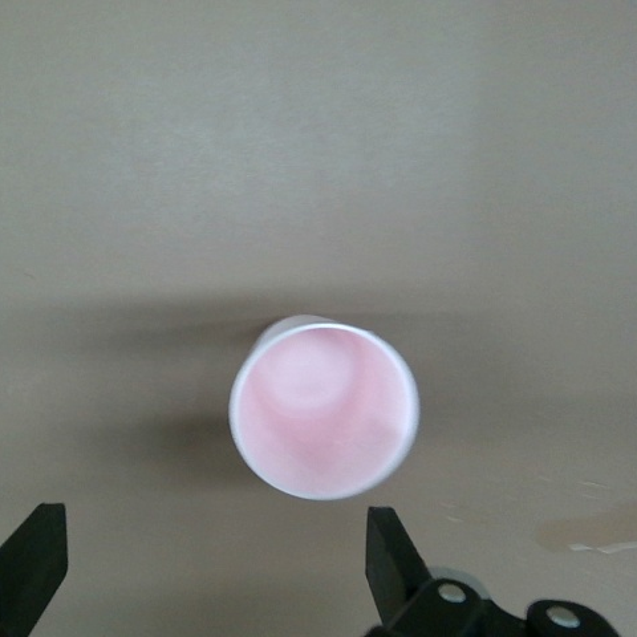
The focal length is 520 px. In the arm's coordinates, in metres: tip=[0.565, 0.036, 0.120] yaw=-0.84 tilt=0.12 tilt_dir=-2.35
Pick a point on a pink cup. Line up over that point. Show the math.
Pink cup: at (324, 394)
Where the gripper would land: (230, 388)
Error right in the picture ≈ 0.053 m
Error up in the picture ≈ -0.004 m
Picture right, in the arm's axes = (cos(yaw), sin(yaw)) = (cos(-0.84), sin(-0.84)) = (0.667, -0.745)
Picture up, in the arm's axes = (-sin(yaw), cos(yaw)) = (0.745, 0.667)
Move = error right × picture right + error up × picture up = 0.053 × (0.667, -0.745) + (-0.004) × (0.745, 0.667) = (0.032, -0.042) m
Target = tip + move = (0.565, 0.036) + (0.032, -0.042) = (0.597, -0.006) m
Distance to move = √(0.032² + (-0.042)²) = 0.053 m
Lined up before the move (within 0.02 m)? 0.053 ≥ 0.02, so no
